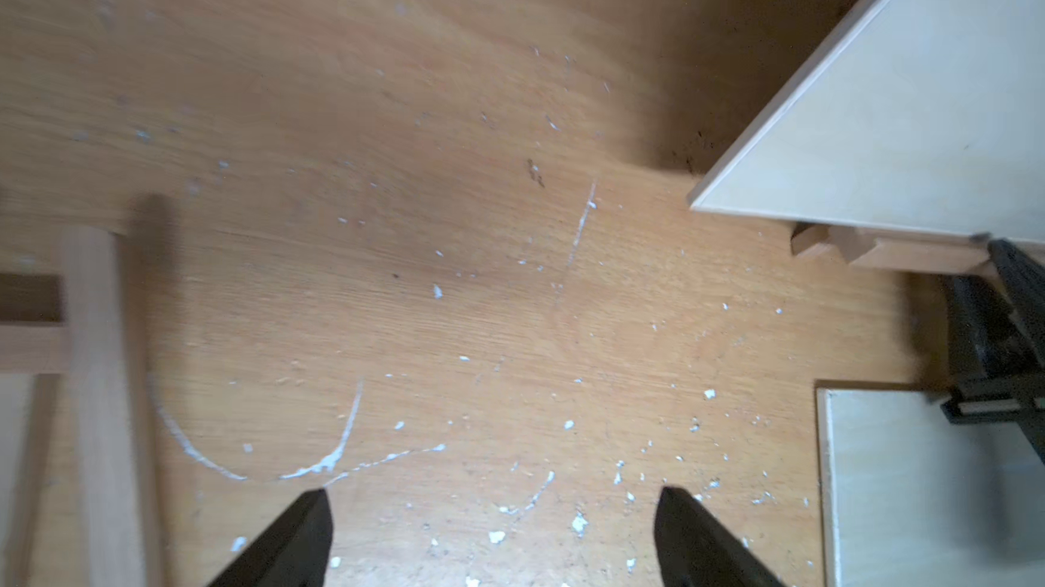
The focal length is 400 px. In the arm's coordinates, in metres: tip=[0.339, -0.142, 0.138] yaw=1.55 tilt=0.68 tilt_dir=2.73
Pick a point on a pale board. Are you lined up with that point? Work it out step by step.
Pale board: pixel (931, 489)
Where the gripper would land if lowered straight down: (414, 419)
Offset right in the image ≈ 0.389 m
Offset up in the image ≈ -0.064 m
Image right, in the arm's axes = (cos(yaw), sin(yaw)) = (cos(1.55), sin(1.55)) = (0.021, 1.000)
Image up, in the arm's axes = (-sin(yaw), cos(yaw)) = (-1.000, 0.021)
Move = offset right * image right + offset up * image up = 0.389 * (0.021, 1.000) + (-0.064) * (-1.000, 0.021) = (0.072, 0.388) m
Goal = tip + move = (0.339, -0.142) + (0.072, 0.388) = (0.411, 0.246) m
Distance to move = sqrt(0.072^2 + 0.388^2) = 0.395 m
Lined up (within 0.02 m)? 0.395 >= 0.02, so no
